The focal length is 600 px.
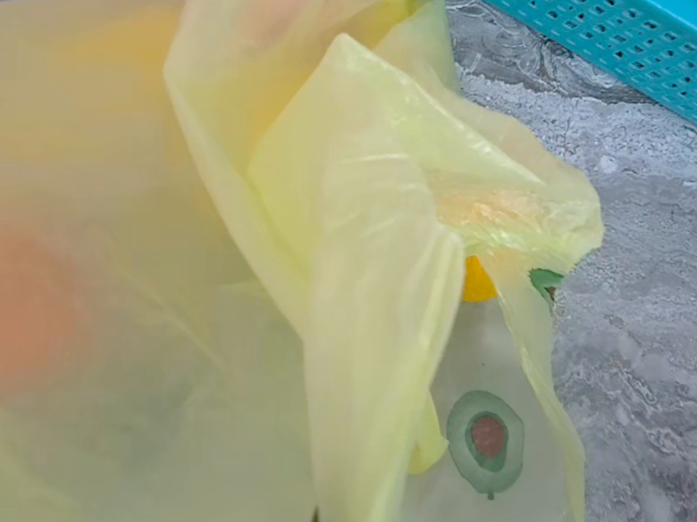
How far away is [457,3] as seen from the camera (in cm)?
33.0

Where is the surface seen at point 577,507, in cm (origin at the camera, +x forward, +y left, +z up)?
(29.4, -10.6, -10.4)

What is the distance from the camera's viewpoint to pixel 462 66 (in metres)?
0.33

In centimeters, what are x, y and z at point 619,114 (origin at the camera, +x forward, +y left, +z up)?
(34.5, -15.9, 8.2)

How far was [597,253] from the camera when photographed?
0.34m

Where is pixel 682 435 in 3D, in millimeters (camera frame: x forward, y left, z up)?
(338, -180, -86)

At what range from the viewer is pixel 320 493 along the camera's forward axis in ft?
0.31

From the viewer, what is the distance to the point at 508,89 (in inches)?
13.06

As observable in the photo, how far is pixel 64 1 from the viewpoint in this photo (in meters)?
0.28

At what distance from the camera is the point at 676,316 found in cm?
34.2

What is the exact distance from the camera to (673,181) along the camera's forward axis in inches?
13.73

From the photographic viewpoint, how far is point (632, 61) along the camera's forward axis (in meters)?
0.31
